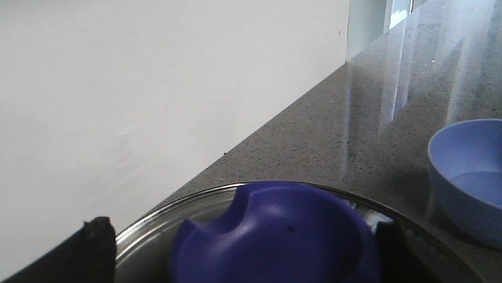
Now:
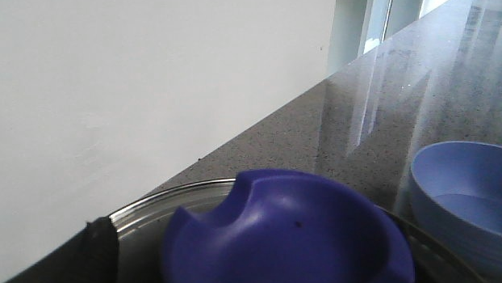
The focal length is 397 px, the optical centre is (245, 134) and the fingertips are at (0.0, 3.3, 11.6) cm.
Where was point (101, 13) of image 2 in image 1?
[120, 24]
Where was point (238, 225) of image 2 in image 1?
[238, 231]
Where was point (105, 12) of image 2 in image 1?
[124, 23]
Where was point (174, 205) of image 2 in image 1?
[192, 210]
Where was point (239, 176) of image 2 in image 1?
[239, 188]
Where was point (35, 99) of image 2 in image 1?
[69, 111]
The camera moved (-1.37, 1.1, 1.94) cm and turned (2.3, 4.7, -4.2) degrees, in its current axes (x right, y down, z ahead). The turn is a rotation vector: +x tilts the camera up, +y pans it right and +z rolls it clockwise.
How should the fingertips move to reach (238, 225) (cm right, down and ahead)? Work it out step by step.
Match in image 1: (238, 231)
Lens distortion: small
With the camera's turn undone = (238, 231) rotated by (-2.3, -4.7, 4.2) degrees = (197, 247)
Shift in x = 197 - 238 = -41 px
Pixels from centre = 197 - 245 = -48 px
Depth = (focal length * move right - pixels from centre * move ahead) / shift = (397 * (-1.37) - (-48) * 1.94) / (-41) = (-543.89 - (-93.12)) / (-41) = -450.77 / (-41) = 11.0 cm
Right of the camera = (x - centre x) * depth / focal length = (238 - 245) * 11.0 / 397 = -0.2 cm
Down from the camera = (y - centre y) * depth / focal length = (225 - 134) * 11.0 / 397 = 2.5 cm
Offset = (right, down, depth) - fingertips = (-0.2, 2.5, 11.0) - (0.0, 3.3, 11.6) = (-0.2, -0.8, -0.6) cm
Between the fingers? yes
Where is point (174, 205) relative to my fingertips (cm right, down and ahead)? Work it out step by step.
Match in image 1: (192, 210)
Lens distortion: small
With the camera's turn undone = (192, 210) rotated by (-2.3, -4.7, 4.2) degrees = (152, 223)
Shift in x = 152 - 174 = -22 px
Pixels from centre = 152 - 245 = -93 px
Depth = (focal length * move right - pixels from centre * move ahead) / shift = (397 * (-1.37) - (-93) * 1.94) / (-22) = (-543.89 - (-180.42)) / (-22) = -363.47 / (-22) = 16.5 cm
Right of the camera = (x - centre x) * depth / focal length = (174 - 245) * 16.5 / 397 = -3.0 cm
Down from the camera = (y - centre y) * depth / focal length = (205 - 134) * 16.5 / 397 = 3.0 cm
Offset = (right, down, depth) - fingertips = (-3.0, 3.0, 16.5) - (0.0, 3.3, 11.6) = (-3.0, -0.3, 4.9) cm
Between the fingers? no
